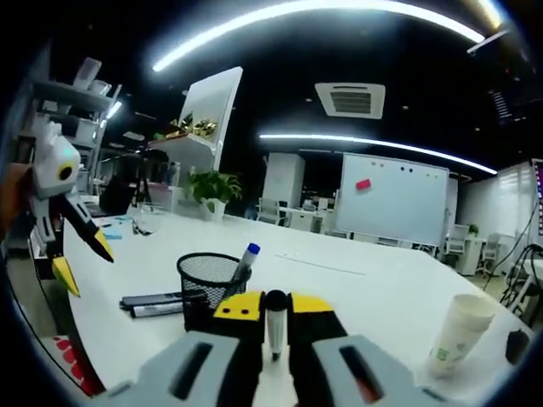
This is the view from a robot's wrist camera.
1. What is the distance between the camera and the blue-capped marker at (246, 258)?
194mm
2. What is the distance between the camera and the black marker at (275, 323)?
109mm
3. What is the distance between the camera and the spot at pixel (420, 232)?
991mm
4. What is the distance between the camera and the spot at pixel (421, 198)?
996mm
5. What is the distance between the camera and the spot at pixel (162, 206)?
1097mm
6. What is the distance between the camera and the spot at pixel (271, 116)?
3572mm
